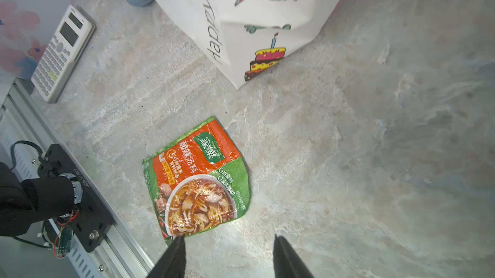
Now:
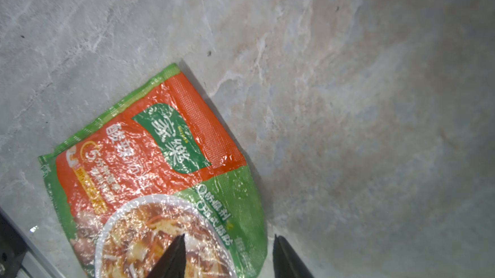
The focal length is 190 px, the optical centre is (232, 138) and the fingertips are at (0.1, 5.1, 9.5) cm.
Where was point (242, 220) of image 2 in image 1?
[239, 182]
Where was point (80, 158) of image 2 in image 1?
[166, 157]
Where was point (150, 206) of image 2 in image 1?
[195, 181]
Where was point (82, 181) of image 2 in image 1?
[165, 168]
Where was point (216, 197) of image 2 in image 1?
[227, 173]
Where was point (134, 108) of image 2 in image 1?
[192, 134]
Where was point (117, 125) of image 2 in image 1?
[184, 142]
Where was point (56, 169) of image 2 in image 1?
[152, 164]
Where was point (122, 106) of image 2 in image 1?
[187, 134]
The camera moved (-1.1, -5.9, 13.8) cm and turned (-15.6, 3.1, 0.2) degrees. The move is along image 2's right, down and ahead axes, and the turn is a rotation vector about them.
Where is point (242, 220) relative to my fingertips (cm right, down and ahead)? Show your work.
Match in image 1: (239, 182)
Lens distortion: small
With the camera's turn undone = (239, 182) rotated by (15.6, -3.1, -0.2) degrees = (229, 129)
Disparity in y = 129 - 220 = -91 px
Pixels from centre = 129 - 138 = -9 px
Depth = (focal length × move down - pixels from centre × move ahead) / disparity = (190 × (-5.9) - (-9) × 13.8) / (-91) = (-1121 - (-124.2)) / (-91) = -996.8 / (-91) = 11.0 cm
Right of the camera ≈ 0.6 cm
Down from the camera ≈ 4.4 cm
From the fingertips = (right, down, depth) - fingertips = (0.6, 4.4, 11.0) - (0.1, 5.1, 9.5) = (0.5, -0.7, 1.5) cm
Is that point where the fingertips would close? no
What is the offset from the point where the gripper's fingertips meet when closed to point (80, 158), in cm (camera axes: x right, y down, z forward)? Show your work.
Match in image 1: (166, 157)
Lens distortion: small
With the camera's turn undone = (166, 157) rotated by (15.6, -3.1, -0.2) degrees = (153, 105)
Disparity in x = 153 - 80 = 73 px
Pixels from centre = 153 - 232 = -79 px
Depth = (focal length × move right - pixels from centre × move ahead) / disparity = (190 × (-1.1) - (-79) × 13.8) / 73 = (-209 - (-1090.2)) / 73 = 881.2 / 73 = 12.1 cm
Right of the camera = (x - centre x) × depth / focal length = (80 - 232) × 12.1 / 190 = -9.7 cm
Down from the camera = (y - centre y) × depth / focal length = (158 - 138) × 12.1 / 190 = 1.3 cm
From the fingertips = (right, down, depth) - fingertips = (-9.7, 1.3, 12.1) - (0.1, 5.1, 9.5) = (-9.8, -3.8, 2.6) cm
Is that point where the fingertips would close? no
